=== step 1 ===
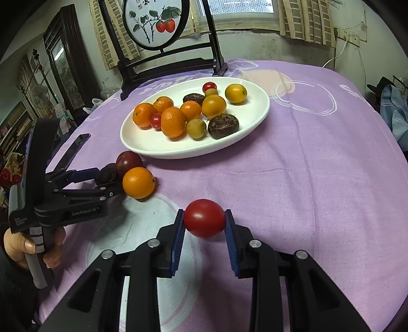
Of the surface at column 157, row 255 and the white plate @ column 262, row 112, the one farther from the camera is the white plate @ column 262, row 112.
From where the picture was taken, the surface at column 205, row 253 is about 13.1 centimetres away.
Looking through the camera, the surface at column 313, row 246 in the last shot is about 10.8 centimetres away.
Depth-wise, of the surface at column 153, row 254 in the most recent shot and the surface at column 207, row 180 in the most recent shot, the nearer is the surface at column 153, row 254 in the most recent shot.
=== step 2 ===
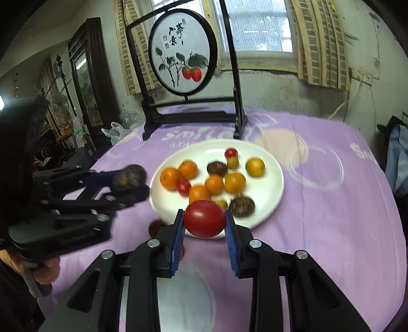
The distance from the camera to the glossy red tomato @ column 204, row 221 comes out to 10.3 centimetres.
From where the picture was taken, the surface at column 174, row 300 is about 16.4 centimetres away.
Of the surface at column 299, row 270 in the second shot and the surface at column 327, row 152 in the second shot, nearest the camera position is the surface at column 299, row 270 in the second shot.
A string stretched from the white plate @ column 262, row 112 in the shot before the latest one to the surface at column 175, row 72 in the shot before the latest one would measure 37.7 centimetres.
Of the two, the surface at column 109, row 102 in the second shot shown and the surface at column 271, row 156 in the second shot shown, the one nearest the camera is the surface at column 271, row 156 in the second shot shown.
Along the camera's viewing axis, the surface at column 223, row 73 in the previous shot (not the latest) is 38.2 centimetres out.
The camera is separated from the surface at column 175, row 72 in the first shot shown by 42.3 centimetres.
